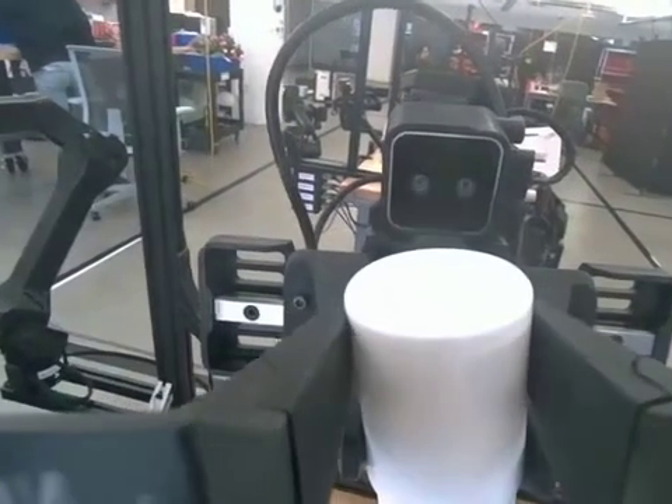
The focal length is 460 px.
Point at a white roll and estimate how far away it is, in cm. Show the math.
Location: (438, 301)
Edge pixels: (357, 376), (525, 376)
Span in pixels = 525 - 357 = 168 px
Real span: about 3.4 cm
Distance from the camera = focal length * real span / span in pixels = 460 * 3.4 / 168 = 9.3 cm
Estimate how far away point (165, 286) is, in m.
0.507
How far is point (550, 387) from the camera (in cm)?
8.6
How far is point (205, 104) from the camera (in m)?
4.756
